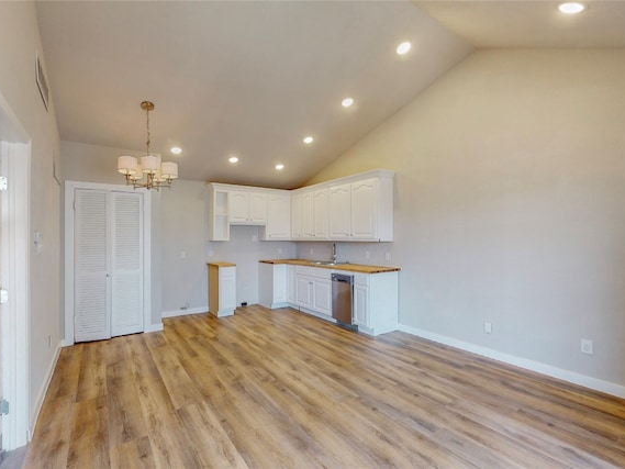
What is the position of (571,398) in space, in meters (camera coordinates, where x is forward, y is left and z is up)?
(2.71, -2.24, -1.41)

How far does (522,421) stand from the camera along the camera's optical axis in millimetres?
2384

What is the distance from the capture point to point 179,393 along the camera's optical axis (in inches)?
116

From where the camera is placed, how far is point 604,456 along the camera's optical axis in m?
1.99

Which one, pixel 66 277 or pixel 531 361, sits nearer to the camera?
pixel 531 361

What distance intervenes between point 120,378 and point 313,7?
402 cm

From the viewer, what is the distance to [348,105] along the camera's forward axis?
447 cm

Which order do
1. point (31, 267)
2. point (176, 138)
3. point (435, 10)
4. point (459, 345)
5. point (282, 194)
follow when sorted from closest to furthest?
point (31, 267) < point (435, 10) < point (459, 345) < point (176, 138) < point (282, 194)

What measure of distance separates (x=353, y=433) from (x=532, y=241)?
8.57 feet

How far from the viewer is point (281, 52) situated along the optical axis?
3.38 m

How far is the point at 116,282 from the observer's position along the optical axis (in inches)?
186

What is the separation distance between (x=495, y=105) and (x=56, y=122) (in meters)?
5.13

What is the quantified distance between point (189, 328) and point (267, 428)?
3005 millimetres

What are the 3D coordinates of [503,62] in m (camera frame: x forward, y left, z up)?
(3.50, -2.12, 1.91)

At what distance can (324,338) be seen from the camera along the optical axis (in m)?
4.41

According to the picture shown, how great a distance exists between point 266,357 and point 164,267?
2.89 metres

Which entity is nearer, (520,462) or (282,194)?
(520,462)

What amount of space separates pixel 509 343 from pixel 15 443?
14.2ft

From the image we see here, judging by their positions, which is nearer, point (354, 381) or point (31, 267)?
point (31, 267)

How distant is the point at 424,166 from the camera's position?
172 inches

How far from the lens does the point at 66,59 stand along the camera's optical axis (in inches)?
121

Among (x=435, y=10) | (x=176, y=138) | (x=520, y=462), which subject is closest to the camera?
(x=520, y=462)

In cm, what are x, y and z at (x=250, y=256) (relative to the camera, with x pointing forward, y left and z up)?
(661, 124, -45)
